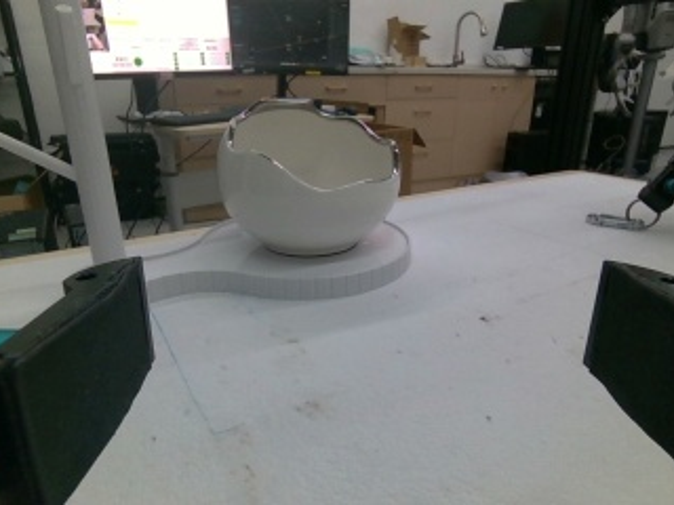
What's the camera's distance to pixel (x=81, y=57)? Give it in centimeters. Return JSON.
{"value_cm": 24.4}
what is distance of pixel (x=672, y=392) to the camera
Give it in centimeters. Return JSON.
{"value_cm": 7.4}
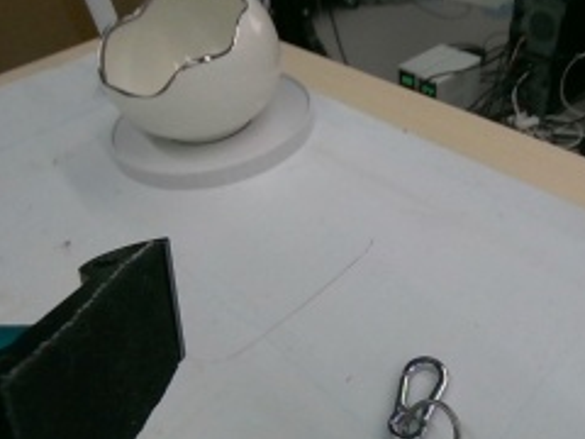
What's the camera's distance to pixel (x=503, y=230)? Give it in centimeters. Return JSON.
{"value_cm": 31.9}
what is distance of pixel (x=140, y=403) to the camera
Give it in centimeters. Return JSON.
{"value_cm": 8.2}
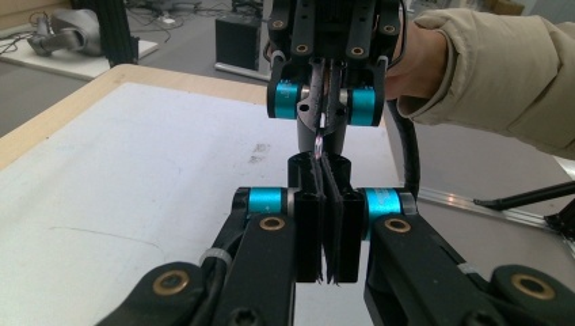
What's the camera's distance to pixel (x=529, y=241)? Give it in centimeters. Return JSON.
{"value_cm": 124.1}
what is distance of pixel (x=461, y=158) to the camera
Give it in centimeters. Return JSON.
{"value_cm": 172.4}
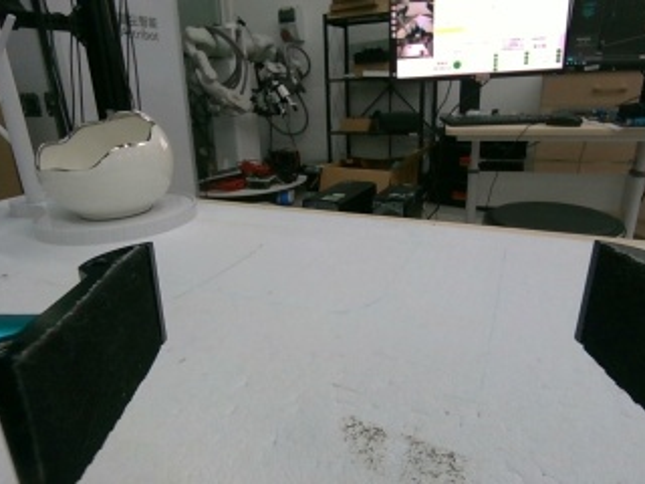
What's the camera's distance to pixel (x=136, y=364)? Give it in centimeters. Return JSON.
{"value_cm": 8.1}
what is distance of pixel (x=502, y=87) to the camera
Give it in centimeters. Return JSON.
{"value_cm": 274.8}
